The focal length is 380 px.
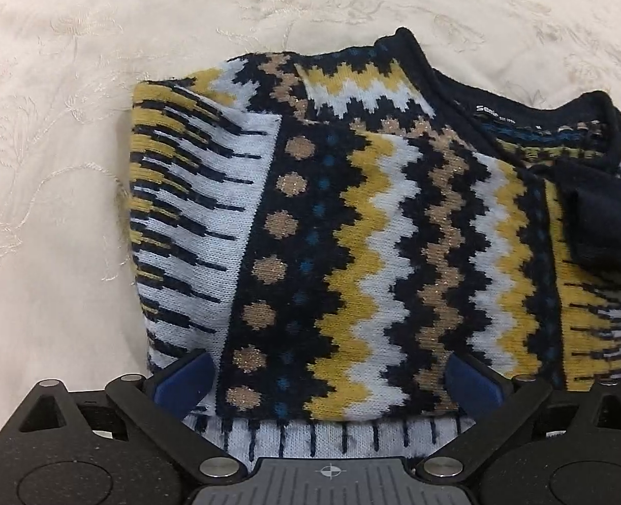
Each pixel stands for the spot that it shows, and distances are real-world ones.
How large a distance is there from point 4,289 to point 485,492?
0.591 feet

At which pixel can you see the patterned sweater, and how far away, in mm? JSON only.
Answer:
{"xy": [385, 245], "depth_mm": 145}

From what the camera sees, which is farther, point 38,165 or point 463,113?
point 463,113

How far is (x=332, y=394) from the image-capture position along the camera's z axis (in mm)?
123

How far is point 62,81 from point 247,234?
15.0 centimetres

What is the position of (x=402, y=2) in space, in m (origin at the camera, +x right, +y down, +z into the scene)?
(0.064, -0.183, 0.229)

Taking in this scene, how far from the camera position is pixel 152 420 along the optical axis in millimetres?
71

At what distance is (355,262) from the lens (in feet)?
0.464

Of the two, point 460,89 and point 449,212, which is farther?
point 460,89

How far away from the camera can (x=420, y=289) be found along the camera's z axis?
0.460ft

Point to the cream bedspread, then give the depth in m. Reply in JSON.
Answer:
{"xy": [55, 107], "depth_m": 0.158}

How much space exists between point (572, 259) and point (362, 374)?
0.118m

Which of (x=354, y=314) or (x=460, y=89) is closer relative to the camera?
(x=354, y=314)

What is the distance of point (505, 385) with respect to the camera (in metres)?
0.088

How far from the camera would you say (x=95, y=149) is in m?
0.151

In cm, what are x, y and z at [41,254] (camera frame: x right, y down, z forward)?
(-11.4, -0.1, 13.2)

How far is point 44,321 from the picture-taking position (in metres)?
0.124

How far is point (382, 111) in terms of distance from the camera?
0.574ft

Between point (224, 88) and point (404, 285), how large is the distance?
11.9cm
